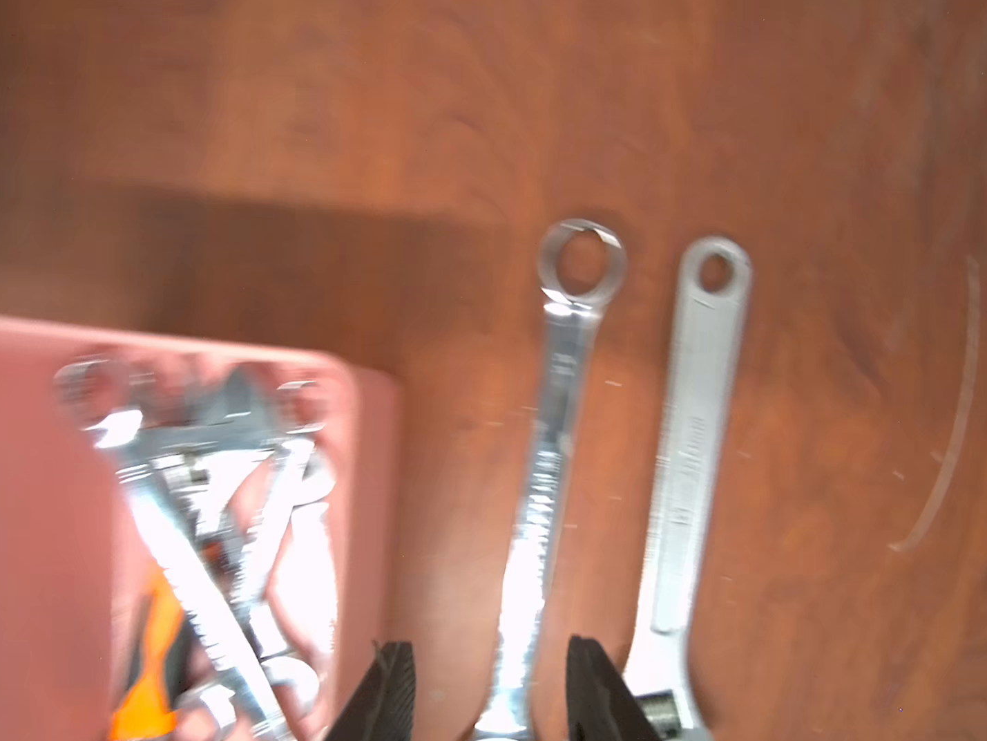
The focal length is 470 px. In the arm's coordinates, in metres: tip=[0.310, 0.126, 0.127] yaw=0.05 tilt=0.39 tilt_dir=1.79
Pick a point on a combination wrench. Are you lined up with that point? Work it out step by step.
Combination wrench: pixel (546, 459)
Going straight down, the gripper lands at: (522, 508)
Offset right in the image: about 0.011 m
Offset up in the image: about 0.021 m
Image right, in the arm's axes = (cos(yaw), sin(yaw)) = (cos(0.05), sin(0.05)) = (0.999, 0.050)
Image up, in the arm's axes = (-sin(yaw), cos(yaw)) = (-0.050, 0.999)
Move = offset right * image right + offset up * image up = 0.011 * (0.999, 0.050) + 0.021 * (-0.050, 0.999) = (0.010, 0.022) m
Goal = tip + move = (0.310, 0.126) + (0.010, 0.022) = (0.320, 0.148) m
Length of the move = sqrt(0.010^2 + 0.022^2) = 0.024 m
Lined up (within 0.02 m)? 0.024 >= 0.02, so no
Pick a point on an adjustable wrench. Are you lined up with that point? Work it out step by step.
Adjustable wrench: pixel (685, 459)
Going straight down, the gripper lands at: (522, 508)
Offset right in the image: about 0.070 m
Offset up in the image: about 0.024 m
Image right, in the arm's axes = (cos(yaw), sin(yaw)) = (cos(0.05), sin(0.05)) = (0.999, 0.050)
Image up, in the arm's axes = (-sin(yaw), cos(yaw)) = (-0.050, 0.999)
Move = offset right * image right + offset up * image up = 0.070 * (0.999, 0.050) + 0.024 * (-0.050, 0.999) = (0.069, 0.027) m
Goal = tip + move = (0.310, 0.126) + (0.069, 0.027) = (0.379, 0.153) m
Length of the move = sqrt(0.069^2 + 0.027^2) = 0.074 m
Lined up (within 0.02 m)? 0.074 >= 0.02, so no
